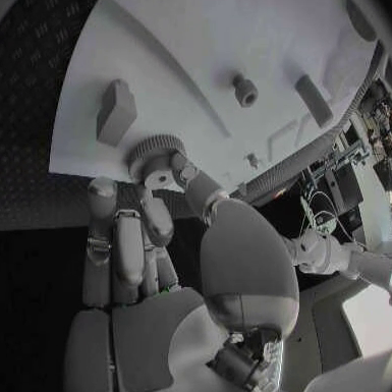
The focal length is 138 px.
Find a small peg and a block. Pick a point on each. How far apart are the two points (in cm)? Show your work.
Small peg: at (245, 90), depth ~ 6.2 cm
Block: at (115, 109), depth ~ 4.9 cm
Gap in the image plane ~ 6.7 cm
Depth gap = 6.2 - 4.9 = 1.3 cm
Distance = sqrt(gap in the image plane**2 + depth gap**2) = sqrt(6.7**2 + 1.3**2) = 6.8 cm
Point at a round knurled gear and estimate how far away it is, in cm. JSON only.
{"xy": [153, 154], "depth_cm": 11.2}
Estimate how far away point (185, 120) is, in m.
0.106
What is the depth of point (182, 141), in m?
0.128
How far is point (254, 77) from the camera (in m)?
0.076
